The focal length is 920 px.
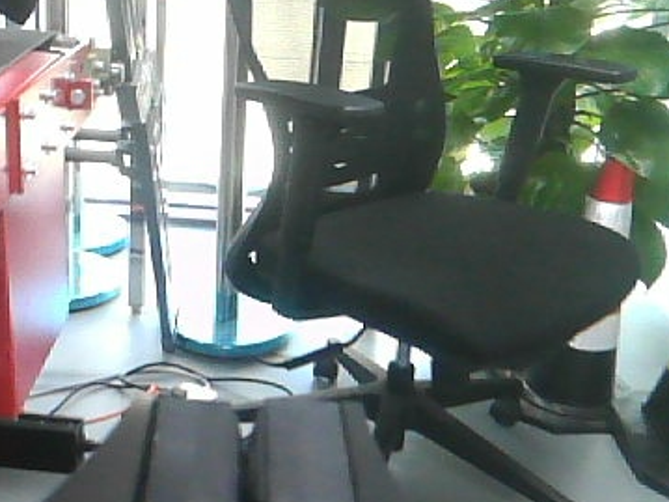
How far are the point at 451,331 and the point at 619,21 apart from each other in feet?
3.335

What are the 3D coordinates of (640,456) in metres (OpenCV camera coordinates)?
(0.541, 0.367, 1.727)

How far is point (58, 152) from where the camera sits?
1.016 meters

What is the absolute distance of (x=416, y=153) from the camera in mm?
1655

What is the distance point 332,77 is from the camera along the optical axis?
1.702 meters

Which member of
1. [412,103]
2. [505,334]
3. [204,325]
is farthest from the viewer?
[204,325]

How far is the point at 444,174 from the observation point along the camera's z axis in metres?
1.976

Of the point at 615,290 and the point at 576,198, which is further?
the point at 576,198

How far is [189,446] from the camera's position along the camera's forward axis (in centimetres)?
10.0

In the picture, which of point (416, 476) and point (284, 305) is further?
point (416, 476)

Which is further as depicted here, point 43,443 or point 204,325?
point 204,325

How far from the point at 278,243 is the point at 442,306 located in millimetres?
304

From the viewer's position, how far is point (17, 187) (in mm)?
836

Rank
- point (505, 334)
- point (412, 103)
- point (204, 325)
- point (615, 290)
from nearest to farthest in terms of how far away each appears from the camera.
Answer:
point (505, 334) < point (615, 290) < point (412, 103) < point (204, 325)

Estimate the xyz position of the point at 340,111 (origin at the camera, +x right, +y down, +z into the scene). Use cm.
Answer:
(0.6, -17.0, 112.9)

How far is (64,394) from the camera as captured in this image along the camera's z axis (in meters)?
1.755

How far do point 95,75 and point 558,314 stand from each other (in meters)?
0.671

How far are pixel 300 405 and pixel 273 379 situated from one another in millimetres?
1811

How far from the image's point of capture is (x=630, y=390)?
194.4 centimetres

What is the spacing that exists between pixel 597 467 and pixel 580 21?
78.5 cm

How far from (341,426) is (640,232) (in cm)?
183.6

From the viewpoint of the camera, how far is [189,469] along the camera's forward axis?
0.313 feet

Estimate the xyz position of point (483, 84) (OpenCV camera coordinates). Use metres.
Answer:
(0.275, -0.310, 1.773)
